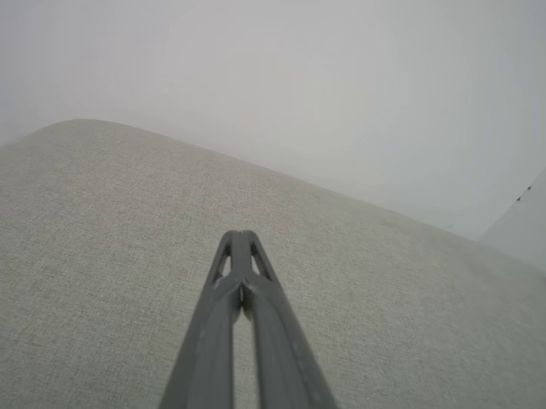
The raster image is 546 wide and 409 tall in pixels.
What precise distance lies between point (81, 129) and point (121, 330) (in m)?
0.368

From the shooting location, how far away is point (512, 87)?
0.618 meters

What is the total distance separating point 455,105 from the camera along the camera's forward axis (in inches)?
25.06

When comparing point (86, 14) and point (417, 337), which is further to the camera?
point (86, 14)

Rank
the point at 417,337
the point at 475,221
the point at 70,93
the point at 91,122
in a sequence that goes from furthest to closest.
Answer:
the point at 475,221 → the point at 70,93 → the point at 91,122 → the point at 417,337

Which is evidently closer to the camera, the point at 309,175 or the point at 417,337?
the point at 417,337

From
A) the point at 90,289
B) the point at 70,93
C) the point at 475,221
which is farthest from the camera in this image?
the point at 475,221

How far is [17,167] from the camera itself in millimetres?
280

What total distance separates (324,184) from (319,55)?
302mm

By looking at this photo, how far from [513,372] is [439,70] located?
54.1 cm

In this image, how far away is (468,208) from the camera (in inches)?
31.03

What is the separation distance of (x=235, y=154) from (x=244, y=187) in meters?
0.299

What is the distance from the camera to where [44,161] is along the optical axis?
30.6 centimetres

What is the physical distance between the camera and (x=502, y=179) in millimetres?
746

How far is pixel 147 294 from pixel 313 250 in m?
0.185

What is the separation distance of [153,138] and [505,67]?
0.709 m

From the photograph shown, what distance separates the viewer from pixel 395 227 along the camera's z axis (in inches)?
18.33

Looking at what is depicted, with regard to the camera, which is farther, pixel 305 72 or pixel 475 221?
pixel 475 221

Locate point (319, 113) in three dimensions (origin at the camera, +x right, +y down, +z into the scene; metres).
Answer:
(0.103, -0.203, 0.634)

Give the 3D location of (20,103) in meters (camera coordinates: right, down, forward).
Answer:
(-0.606, -0.243, 0.588)

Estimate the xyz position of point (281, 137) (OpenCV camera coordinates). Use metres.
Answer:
(0.018, -0.158, 0.661)

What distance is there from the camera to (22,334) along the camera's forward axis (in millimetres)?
160

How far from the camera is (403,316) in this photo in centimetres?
29.7
